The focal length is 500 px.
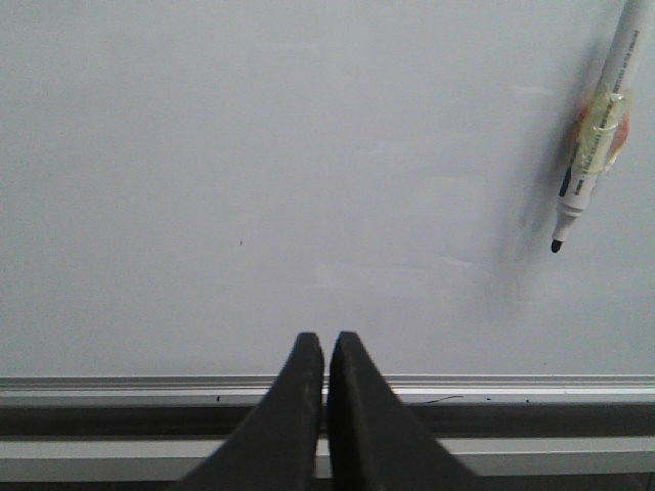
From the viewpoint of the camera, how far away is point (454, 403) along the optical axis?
1.062 feet

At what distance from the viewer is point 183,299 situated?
11.34 inches

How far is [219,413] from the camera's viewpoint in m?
0.325

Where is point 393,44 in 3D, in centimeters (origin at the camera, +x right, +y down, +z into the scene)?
(3.2, -8.9, 25.0)

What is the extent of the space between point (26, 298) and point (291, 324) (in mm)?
148

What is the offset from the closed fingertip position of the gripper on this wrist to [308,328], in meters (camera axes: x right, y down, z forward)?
(-0.011, 0.028, 0.183)

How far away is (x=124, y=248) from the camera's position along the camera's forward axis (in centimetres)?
27.6

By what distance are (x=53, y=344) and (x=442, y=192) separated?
23.7cm

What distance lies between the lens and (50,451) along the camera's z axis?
0.320 metres

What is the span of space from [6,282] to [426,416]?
263mm

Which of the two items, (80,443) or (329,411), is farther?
(80,443)

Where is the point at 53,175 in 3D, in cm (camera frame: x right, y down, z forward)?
(-14.1, -2.6, 26.1)

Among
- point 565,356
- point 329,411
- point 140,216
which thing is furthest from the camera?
point 565,356

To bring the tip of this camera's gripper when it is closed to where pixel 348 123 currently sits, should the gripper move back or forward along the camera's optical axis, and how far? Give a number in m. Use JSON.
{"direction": "forward", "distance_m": 0.144}

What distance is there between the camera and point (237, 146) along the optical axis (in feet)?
0.856

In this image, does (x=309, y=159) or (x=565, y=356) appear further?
(x=565, y=356)

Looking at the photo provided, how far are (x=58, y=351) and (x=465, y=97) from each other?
0.268m

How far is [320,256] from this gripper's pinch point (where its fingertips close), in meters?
0.168

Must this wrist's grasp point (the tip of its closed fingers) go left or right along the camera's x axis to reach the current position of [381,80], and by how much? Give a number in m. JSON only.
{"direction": "right", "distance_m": 0.027}

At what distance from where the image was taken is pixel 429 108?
0.260m

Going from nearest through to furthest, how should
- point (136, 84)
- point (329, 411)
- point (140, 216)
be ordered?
point (329, 411)
point (136, 84)
point (140, 216)

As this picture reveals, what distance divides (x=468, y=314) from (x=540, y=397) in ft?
0.255

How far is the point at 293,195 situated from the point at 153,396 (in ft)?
0.498

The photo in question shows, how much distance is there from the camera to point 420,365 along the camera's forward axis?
31.2cm

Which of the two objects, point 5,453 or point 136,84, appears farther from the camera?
point 5,453

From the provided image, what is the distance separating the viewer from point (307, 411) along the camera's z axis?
80 mm

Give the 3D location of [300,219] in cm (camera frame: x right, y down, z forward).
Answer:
(-1.5, -0.3, 27.5)
